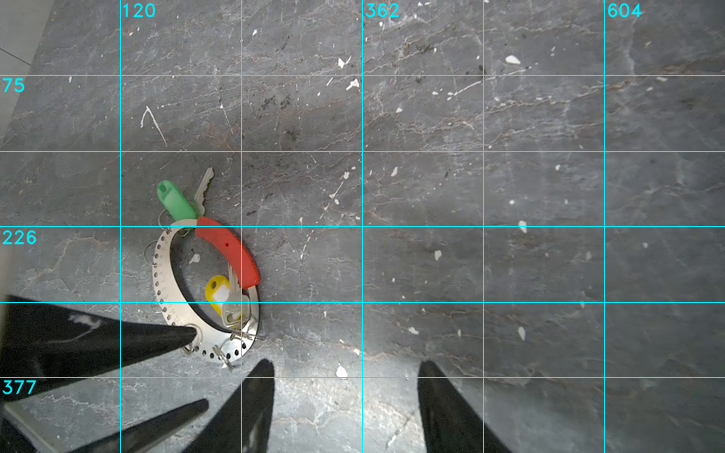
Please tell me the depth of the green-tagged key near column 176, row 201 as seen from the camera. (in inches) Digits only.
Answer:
9.1
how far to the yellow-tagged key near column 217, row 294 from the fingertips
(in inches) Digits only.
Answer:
6.3
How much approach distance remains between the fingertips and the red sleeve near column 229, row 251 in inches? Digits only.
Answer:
4.7
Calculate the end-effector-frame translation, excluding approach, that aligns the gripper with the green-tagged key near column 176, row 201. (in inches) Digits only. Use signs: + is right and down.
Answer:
(-5.9, -0.1)
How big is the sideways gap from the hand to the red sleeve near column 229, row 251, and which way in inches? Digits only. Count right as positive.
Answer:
-3.7
